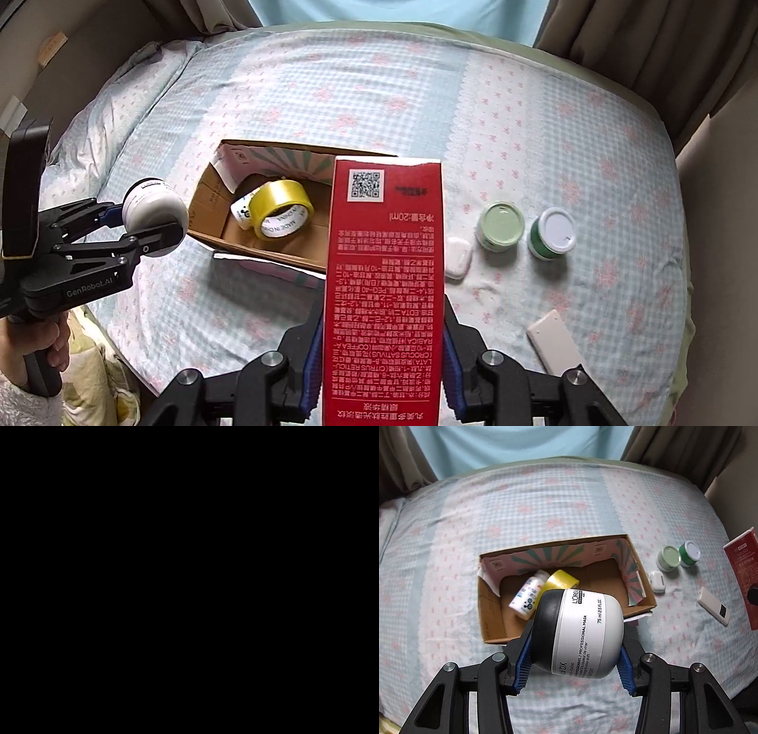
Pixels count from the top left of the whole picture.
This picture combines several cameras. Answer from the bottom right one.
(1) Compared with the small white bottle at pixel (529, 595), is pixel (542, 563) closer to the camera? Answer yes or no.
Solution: no
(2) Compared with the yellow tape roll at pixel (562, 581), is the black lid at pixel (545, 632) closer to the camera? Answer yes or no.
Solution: yes
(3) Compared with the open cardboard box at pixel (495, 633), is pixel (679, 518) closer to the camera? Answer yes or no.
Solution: no
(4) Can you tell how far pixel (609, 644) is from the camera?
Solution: 3.5 inches
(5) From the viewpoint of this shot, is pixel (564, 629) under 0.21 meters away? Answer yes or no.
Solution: yes
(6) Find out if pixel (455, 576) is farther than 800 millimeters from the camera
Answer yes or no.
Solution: no
